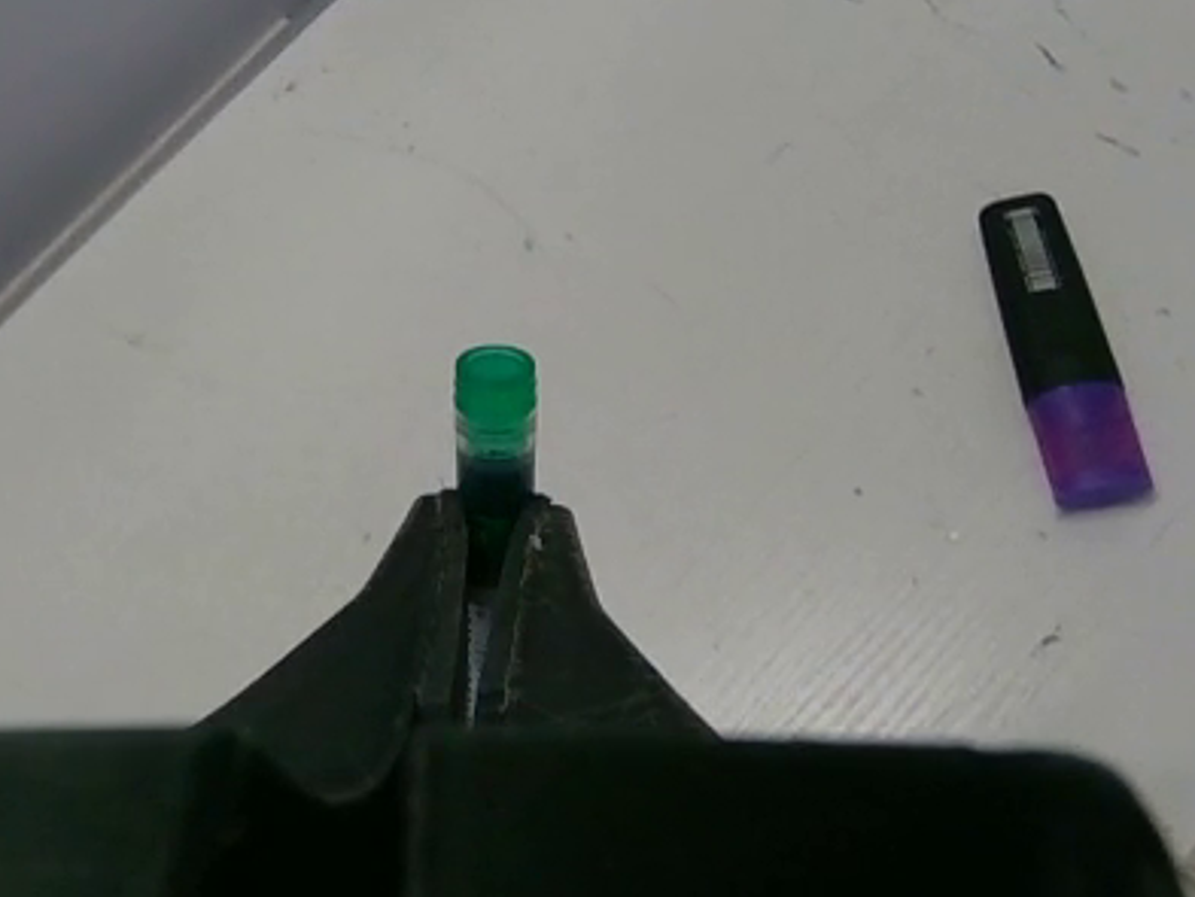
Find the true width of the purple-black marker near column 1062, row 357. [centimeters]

About 2.6 cm across.

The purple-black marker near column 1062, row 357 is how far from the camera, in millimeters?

345 mm.

